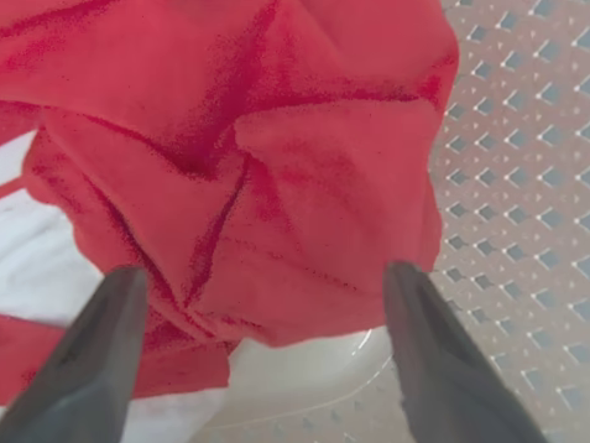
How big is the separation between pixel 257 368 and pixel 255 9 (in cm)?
16.6

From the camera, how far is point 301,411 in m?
0.264

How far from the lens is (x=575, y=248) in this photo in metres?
0.196

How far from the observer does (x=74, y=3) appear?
5.14 inches

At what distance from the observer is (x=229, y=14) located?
5.44 inches

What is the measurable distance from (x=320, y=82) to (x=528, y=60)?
0.313 ft

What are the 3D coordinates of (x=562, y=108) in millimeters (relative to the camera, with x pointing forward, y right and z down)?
(199, 86, -36)

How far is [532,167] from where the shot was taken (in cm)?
21.4

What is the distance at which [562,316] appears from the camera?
19.8 cm

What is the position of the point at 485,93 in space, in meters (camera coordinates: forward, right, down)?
(0.227, 0.069, -0.047)

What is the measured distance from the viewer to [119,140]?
0.137 m

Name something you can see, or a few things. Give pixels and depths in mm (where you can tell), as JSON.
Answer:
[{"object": "clothes", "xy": [183, 64]}, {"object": "basket", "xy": [581, 126], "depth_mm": 192}]

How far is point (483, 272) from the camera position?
0.779 ft
